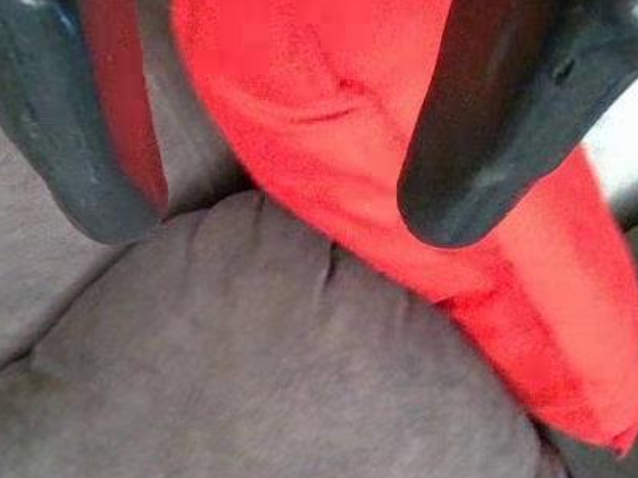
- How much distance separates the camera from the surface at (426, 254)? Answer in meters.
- Looks like 0.231 m.
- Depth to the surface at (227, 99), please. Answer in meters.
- Estimated at 0.174 m.
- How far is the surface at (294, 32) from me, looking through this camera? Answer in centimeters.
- Looks like 15.8 cm.
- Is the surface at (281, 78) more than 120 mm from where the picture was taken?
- yes
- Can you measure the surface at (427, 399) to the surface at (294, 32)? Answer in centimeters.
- Approximately 16.7 cm.
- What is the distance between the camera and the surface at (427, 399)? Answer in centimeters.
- It's roughly 26.4 cm from the lens.
